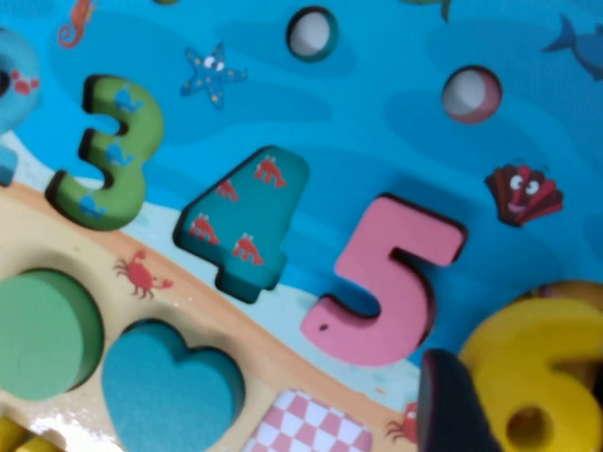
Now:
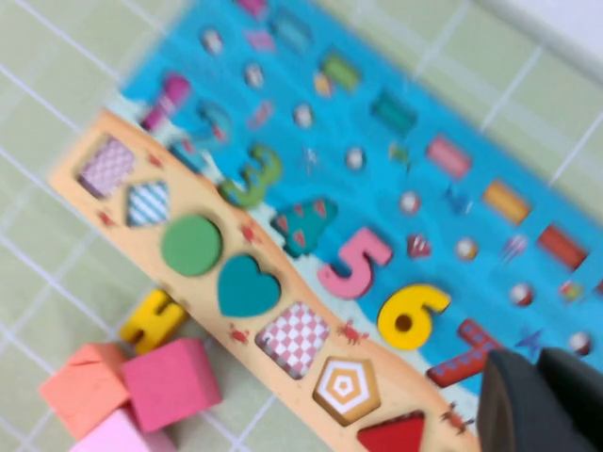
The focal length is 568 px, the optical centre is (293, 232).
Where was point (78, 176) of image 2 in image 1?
out of view
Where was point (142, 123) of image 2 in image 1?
out of view
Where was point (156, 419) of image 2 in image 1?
out of view
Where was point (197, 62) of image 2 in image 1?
out of view
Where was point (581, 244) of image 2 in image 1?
out of view
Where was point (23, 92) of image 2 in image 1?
out of view
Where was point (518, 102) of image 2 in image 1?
out of view
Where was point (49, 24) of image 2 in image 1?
out of view
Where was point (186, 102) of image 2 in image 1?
out of view
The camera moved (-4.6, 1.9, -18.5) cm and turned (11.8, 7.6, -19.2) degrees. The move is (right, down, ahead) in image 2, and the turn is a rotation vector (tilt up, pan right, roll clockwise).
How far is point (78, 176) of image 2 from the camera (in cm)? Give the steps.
Same point in image 1: out of view, so can't triangulate
Depth ≈ 36.6 cm
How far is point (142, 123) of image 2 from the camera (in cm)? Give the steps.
Same point in image 1: out of view, so can't triangulate
Depth ≈ 36.5 cm
